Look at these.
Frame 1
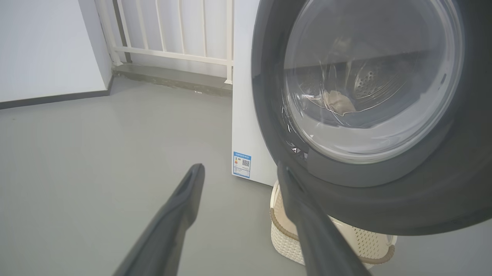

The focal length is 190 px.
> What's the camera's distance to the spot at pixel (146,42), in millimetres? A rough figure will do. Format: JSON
{"answer_mm": 1395}
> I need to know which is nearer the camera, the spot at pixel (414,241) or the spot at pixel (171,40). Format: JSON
{"answer": "spot at pixel (414,241)"}
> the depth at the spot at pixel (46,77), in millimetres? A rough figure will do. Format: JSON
{"answer_mm": 1040}
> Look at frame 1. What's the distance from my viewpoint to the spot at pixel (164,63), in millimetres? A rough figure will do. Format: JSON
{"answer_mm": 1533}
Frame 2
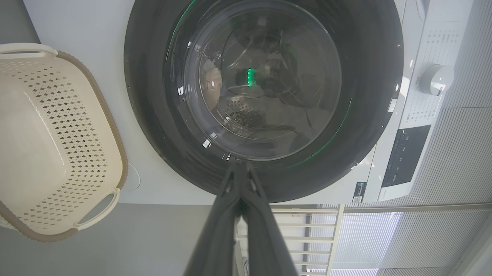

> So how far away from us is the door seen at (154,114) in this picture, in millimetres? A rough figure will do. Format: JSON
{"answer_mm": 364}
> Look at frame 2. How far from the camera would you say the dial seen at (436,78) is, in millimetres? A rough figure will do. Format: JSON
{"answer_mm": 352}
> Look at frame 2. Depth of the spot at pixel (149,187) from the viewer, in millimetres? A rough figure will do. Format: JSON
{"answer_mm": 483}
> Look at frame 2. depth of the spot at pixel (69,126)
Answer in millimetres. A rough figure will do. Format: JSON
{"answer_mm": 391}
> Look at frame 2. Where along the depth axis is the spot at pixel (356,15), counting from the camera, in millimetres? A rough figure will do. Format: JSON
{"answer_mm": 271}
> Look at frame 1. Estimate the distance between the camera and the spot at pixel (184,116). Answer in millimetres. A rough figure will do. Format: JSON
{"answer_mm": 1112}
